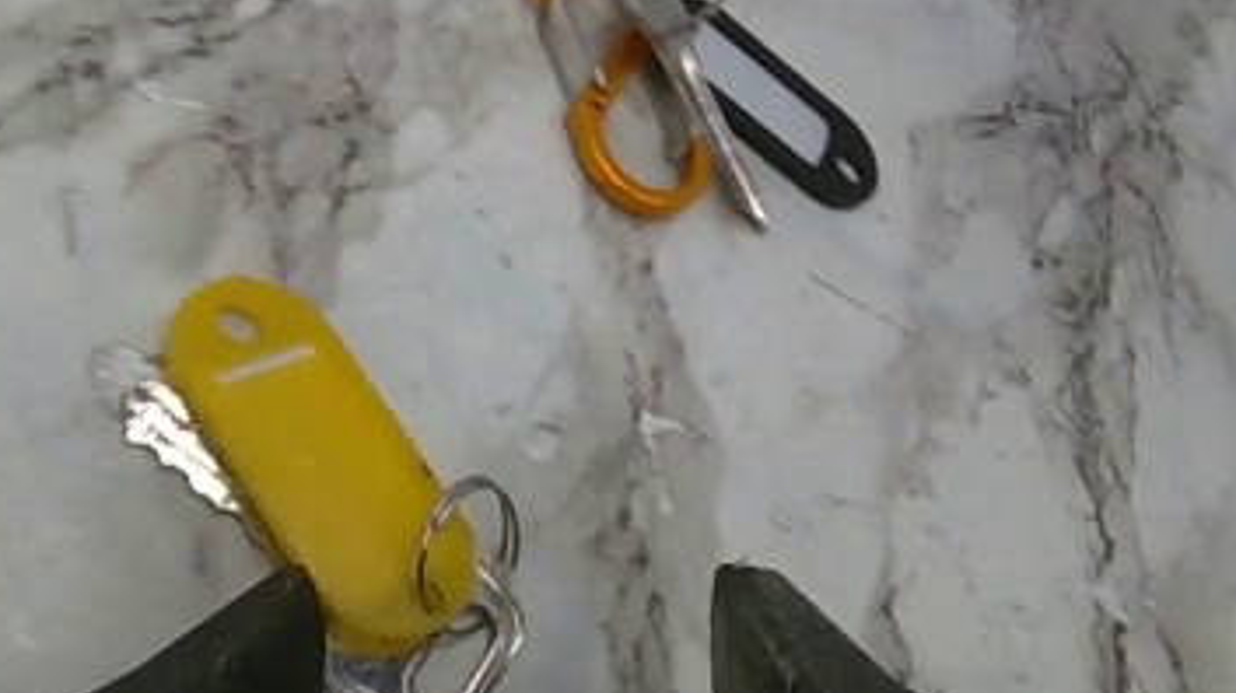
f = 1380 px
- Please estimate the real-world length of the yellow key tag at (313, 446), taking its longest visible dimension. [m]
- Around 0.049 m
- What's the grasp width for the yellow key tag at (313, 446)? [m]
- Around 0.020 m
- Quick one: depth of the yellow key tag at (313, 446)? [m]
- Around 0.157 m
